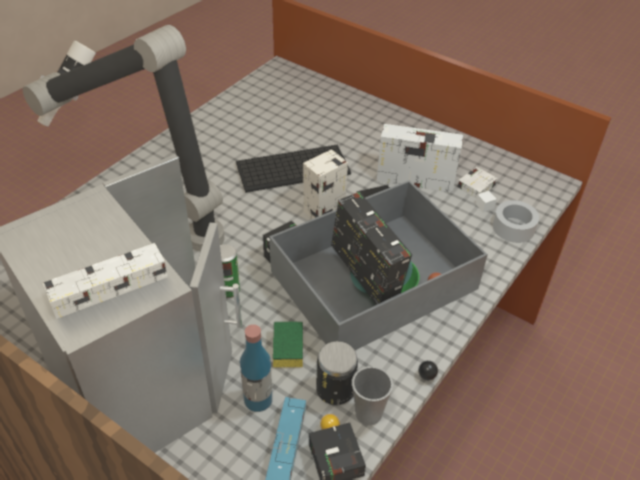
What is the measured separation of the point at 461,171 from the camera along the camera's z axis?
2.014 meters

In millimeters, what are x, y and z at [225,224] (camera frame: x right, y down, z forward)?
(-244, -40, 1845)

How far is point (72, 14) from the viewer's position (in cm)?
342.1

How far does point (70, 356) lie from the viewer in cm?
108.2

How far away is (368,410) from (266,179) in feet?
2.590

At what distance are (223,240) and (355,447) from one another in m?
0.664

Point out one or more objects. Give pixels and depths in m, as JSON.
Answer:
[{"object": "box", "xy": [477, 182], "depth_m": 1.940}, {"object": "jar", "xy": [336, 373], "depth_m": 1.391}]

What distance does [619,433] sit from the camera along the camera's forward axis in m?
2.151

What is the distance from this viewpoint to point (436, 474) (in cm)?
204.8

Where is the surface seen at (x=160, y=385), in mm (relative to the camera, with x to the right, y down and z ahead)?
(-284, 259, 1271)

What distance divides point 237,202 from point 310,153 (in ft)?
0.901

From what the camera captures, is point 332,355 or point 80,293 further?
point 332,355

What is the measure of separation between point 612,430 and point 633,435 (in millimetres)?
61

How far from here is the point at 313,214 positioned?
184.7 centimetres

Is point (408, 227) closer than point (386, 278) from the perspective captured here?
No

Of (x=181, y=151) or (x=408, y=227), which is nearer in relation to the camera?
(x=181, y=151)

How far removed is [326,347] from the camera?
4.693ft

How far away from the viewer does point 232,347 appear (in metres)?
1.571
